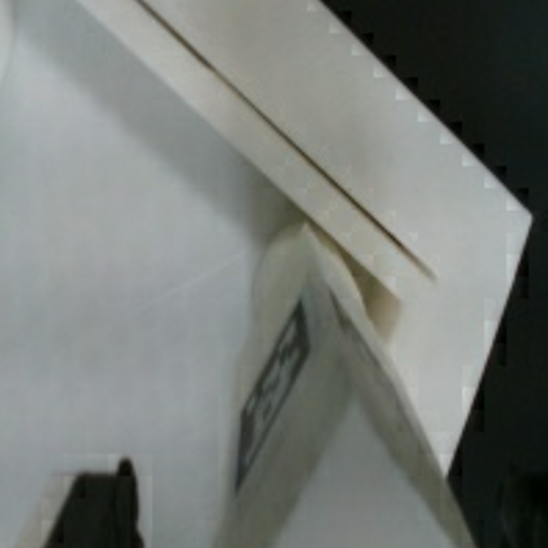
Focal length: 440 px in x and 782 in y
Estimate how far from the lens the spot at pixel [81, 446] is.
14.8 centimetres
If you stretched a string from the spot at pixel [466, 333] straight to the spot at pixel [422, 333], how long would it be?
1.3 centimetres
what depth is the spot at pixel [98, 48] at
13.2 centimetres
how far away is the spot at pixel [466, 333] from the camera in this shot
12.1 centimetres
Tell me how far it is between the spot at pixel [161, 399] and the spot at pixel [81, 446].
2.8 centimetres
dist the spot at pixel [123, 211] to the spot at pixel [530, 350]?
14.0 centimetres
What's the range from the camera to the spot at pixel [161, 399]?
14.7 centimetres
